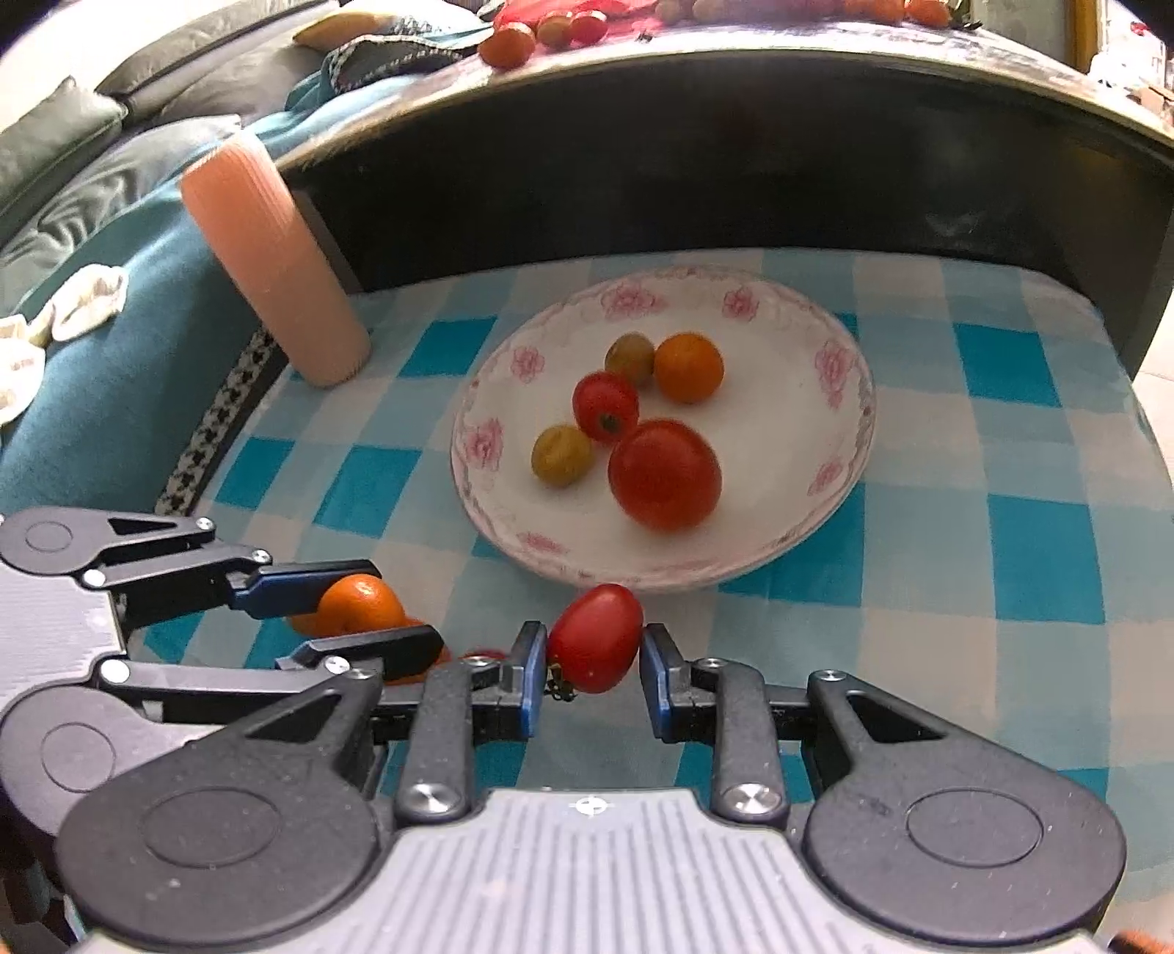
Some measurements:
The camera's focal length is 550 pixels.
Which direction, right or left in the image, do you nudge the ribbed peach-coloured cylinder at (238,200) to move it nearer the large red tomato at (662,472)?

right

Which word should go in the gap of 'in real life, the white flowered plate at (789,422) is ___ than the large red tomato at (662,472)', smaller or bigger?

bigger

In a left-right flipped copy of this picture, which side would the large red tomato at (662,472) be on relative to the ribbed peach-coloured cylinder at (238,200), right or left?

left

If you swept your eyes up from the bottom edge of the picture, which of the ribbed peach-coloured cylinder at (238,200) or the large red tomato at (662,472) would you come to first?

the large red tomato

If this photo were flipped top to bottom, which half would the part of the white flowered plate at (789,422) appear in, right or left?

right

